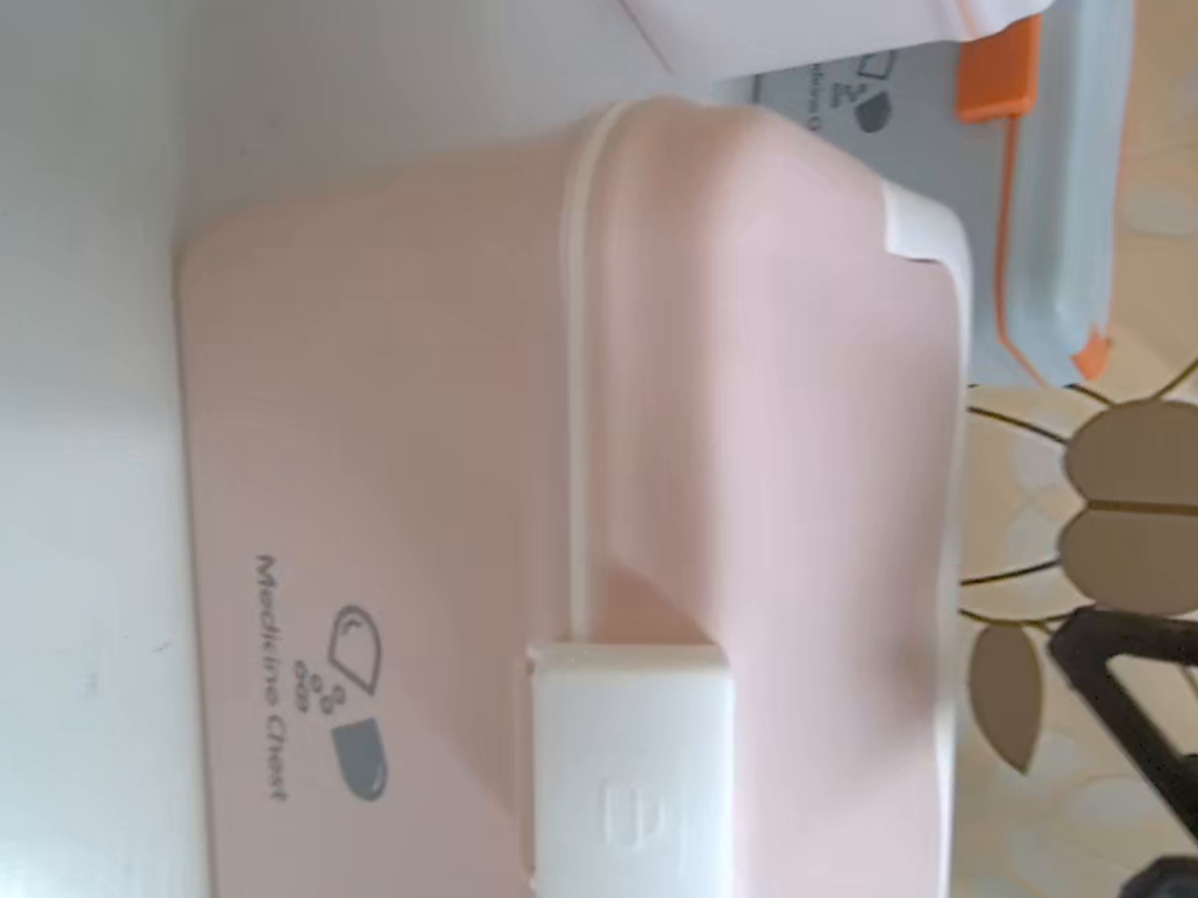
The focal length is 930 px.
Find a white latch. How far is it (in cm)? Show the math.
Position in the image: (629, 704)
Endpoints: (532, 800), (733, 800)
Apparent size = 733 - 532 = 201 px
True size ≈ 3.2 cm
Distance = focal length · true size / apparent size = 930 · 3.2 / 201 = 14.8 cm
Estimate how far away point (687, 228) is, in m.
0.144
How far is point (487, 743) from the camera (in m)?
0.175
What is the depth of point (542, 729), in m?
0.145
